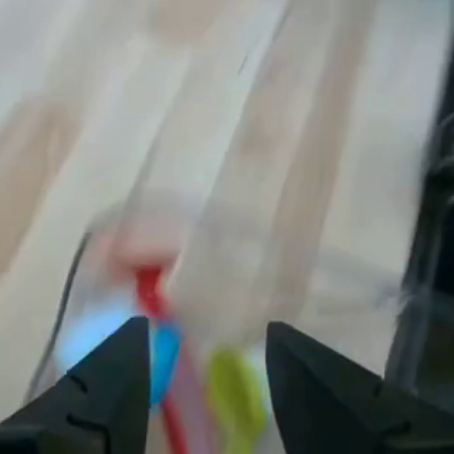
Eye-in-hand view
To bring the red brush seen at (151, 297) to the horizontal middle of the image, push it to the right.
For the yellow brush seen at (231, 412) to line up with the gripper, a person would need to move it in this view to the left.
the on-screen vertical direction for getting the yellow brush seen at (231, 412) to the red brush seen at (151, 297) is up
